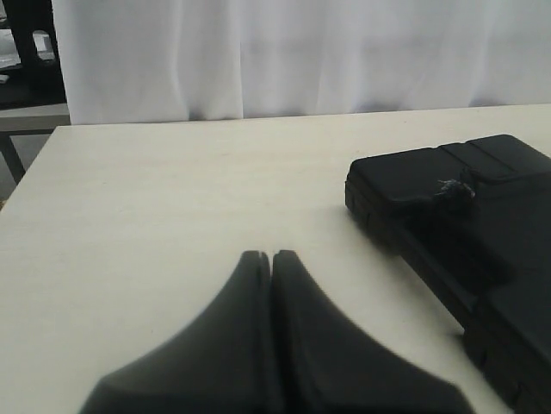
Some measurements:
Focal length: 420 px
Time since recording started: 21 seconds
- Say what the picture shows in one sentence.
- A pale tabletop is seen with dark gripper fingers at the bottom, a black object on the right, and a white curtain-like backdrop behind.
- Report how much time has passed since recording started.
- 21 seconds have passed since recording started.
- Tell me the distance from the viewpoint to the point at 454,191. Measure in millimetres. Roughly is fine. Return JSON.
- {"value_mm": 382}
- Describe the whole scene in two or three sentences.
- A light-coloured table fills most of the view, with a white sheet-like backdrop along its far edge. A bulky black object with a recessed middle sits on the right, and two dark gripper fingers reach in from the bottom. Part of another dark item is visible in the top left corner.
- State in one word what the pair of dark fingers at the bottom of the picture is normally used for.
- Gripping
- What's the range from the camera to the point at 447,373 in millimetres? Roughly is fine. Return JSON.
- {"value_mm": 303}
